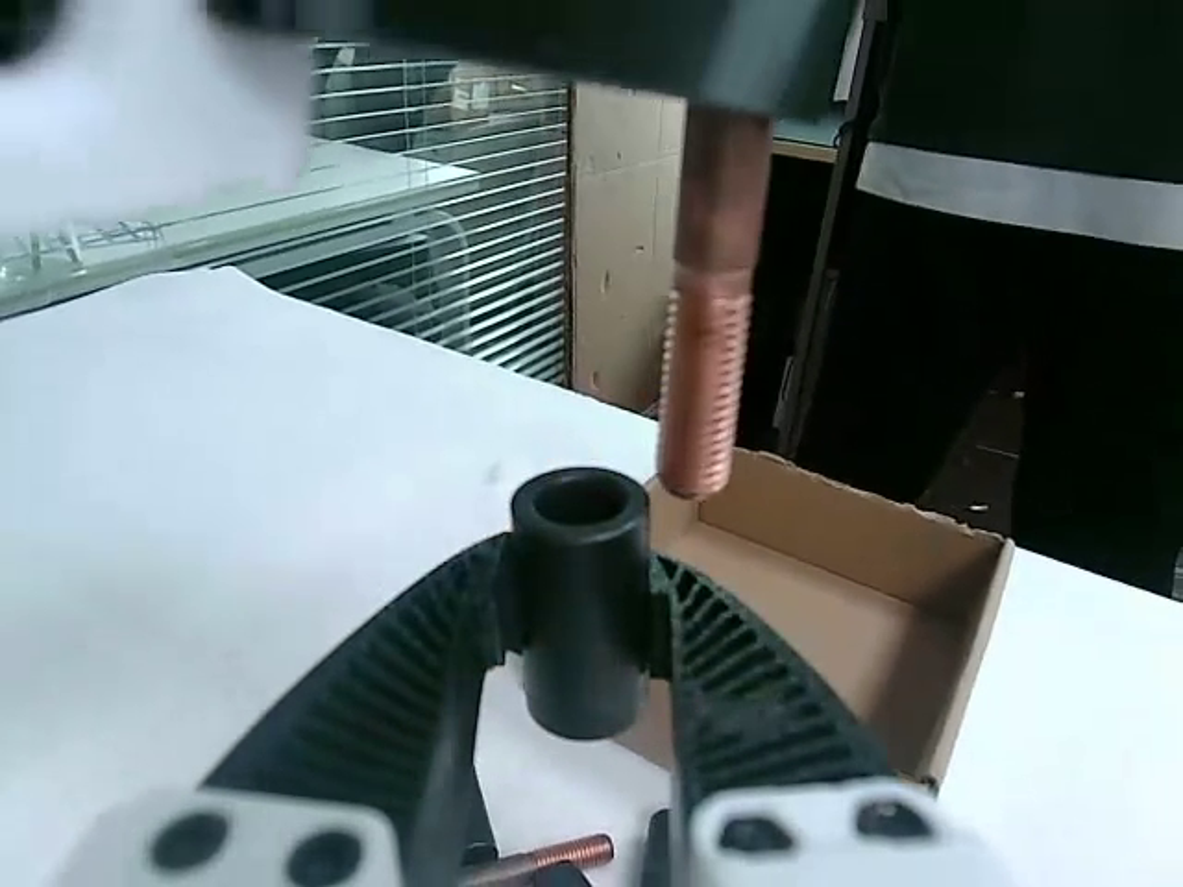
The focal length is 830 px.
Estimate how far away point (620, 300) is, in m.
1.264
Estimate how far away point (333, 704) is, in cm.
9.4
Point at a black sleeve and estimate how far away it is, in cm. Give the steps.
Pixel: (583, 623)
Edges: (568, 468), (581, 739)
Span in pixels = sqrt((581 - 568)**2 + (739 - 468)**2) = 271 px
Real span ~ 4.4 cm
Distance = focal length * real span / span in pixels = 830 * 4.4 / 271 = 13.5 cm
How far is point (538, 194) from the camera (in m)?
1.071
